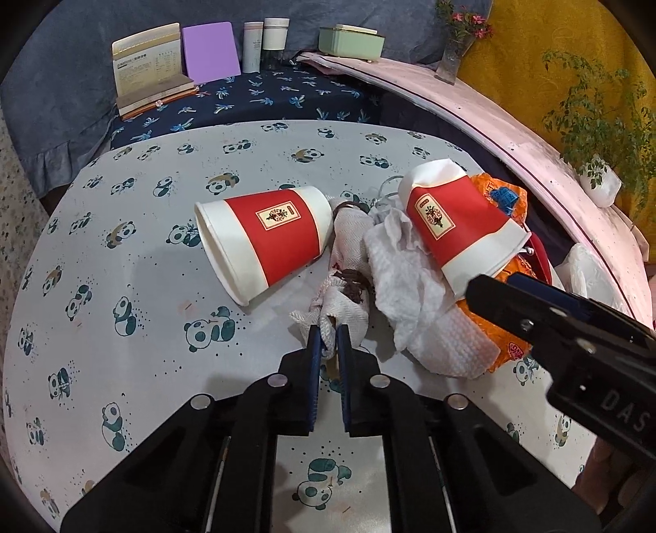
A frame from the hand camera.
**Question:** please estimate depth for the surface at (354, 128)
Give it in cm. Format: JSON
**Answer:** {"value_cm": 33.2}

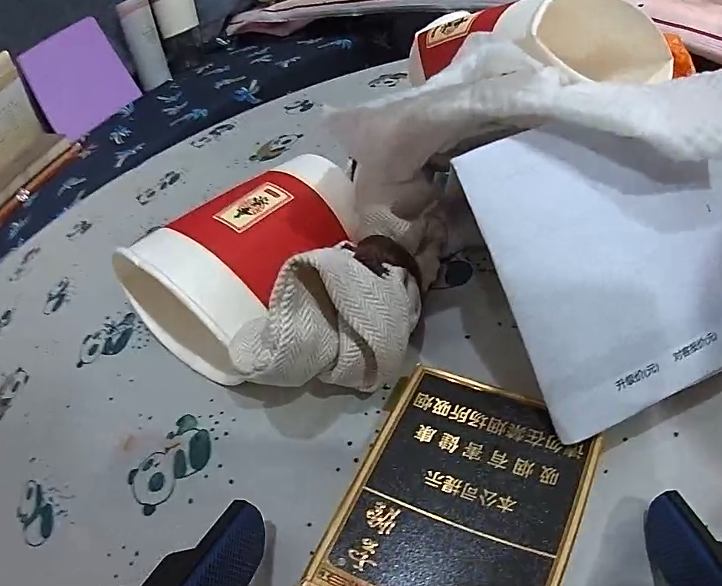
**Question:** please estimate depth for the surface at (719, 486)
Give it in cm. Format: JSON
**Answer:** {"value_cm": 9.1}

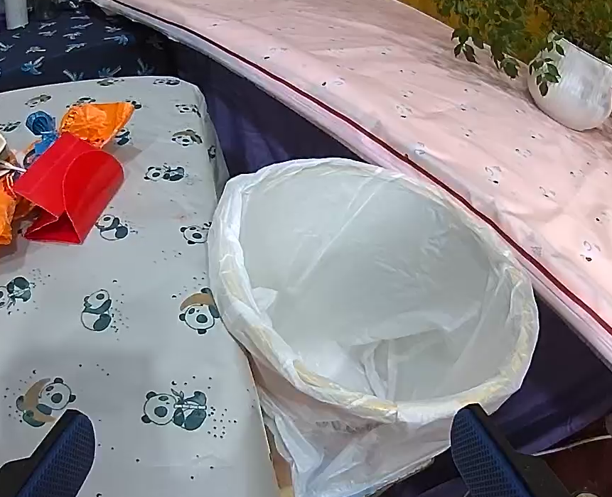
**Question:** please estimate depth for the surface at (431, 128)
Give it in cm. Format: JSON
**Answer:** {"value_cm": 46.0}

